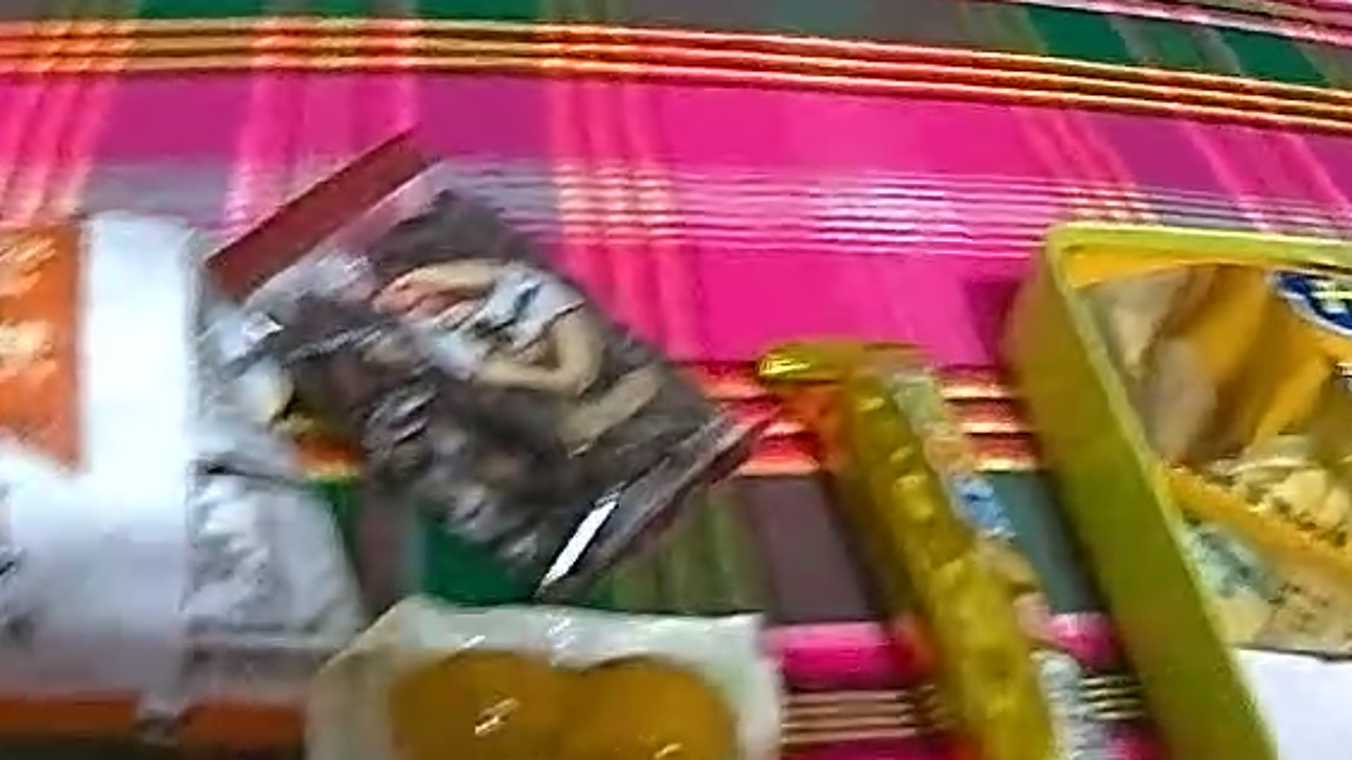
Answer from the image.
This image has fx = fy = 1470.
**Where in the image can you see the dark biscuit pack?**
(495, 383)

**Point to a white-orange bag, then give the depth in inches.**
(89, 479), 7.8 in

**How much distance separates the camera from the long yellow bar in inches? Leave out the unit.**
9.4

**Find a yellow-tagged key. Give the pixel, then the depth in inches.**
Yellow-tagged key not found.

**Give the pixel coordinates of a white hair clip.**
Not in frame.

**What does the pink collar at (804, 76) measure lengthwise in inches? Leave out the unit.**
No pink collar in view.

